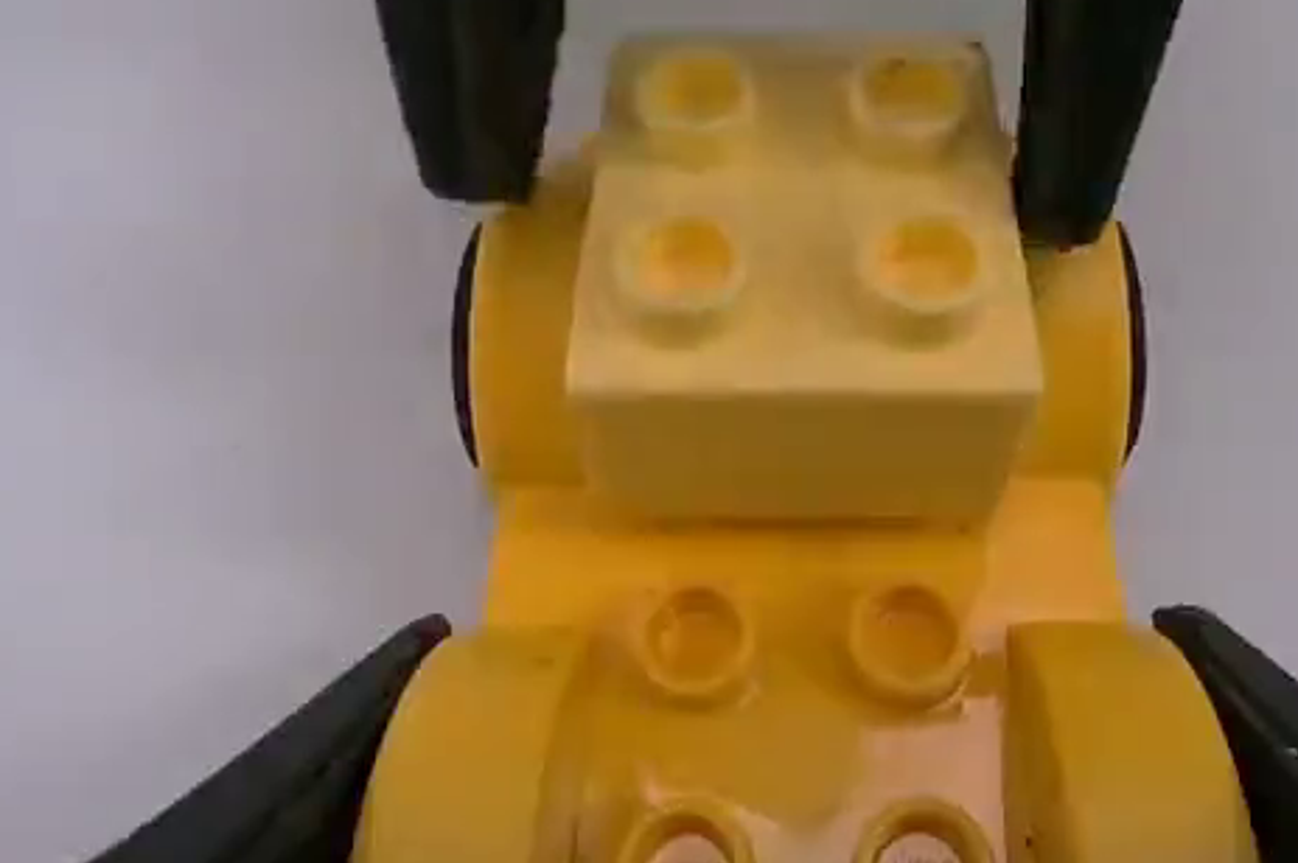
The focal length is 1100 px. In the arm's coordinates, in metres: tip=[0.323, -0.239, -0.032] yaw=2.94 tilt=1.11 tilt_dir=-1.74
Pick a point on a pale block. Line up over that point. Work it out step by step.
Pale block: at (805, 452)
Where the gripper would land: (808, 673)
Error right in the picture ≈ 0.002 m
Error up in the picture ≈ 0.007 m
Picture right, in the arm's axes = (cos(yaw), sin(yaw)) = (cos(2.94), sin(2.94)) = (-0.980, 0.200)
Picture up, in the arm's axes = (-sin(yaw), cos(yaw)) = (-0.200, -0.980)
Move = error right * picture right + error up * picture up = 0.002 * (-0.980, 0.200) + 0.007 * (-0.200, -0.980) = (-0.003, -0.006) m
Goal = tip + move = (0.323, -0.239) + (-0.003, -0.006) = (0.320, -0.245) m
Length of the move = sqrt((-0.003)^2 + (-0.006)^2) = 0.007 m
Lined up before moving (within 0.02 m)? 0.007 < 0.02, so yes
